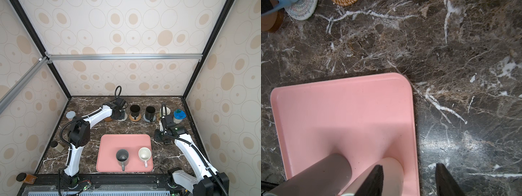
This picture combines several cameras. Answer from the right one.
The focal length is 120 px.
In the approach direction, what's the distance between the fingertips and the cream woven coaster at x=301, y=10? Round it.
Projected onto the approach axis, the distance from the fingertips to the cream woven coaster at x=301, y=10 comes to 25 cm.
I'm the arm. In my wrist camera, how far is the cream woven coaster at x=301, y=10 above or below where I'm pointing? Round it.
The up/down offset of the cream woven coaster at x=301, y=10 from the tool axis, in the gripper's own frame, is 13 cm up.
To get my fingers lined up with the cream woven coaster at x=301, y=10, which way and how far do I move sideways? Round it.
Measured left/right from the fingertips, the cream woven coaster at x=301, y=10 sits 23 cm left.
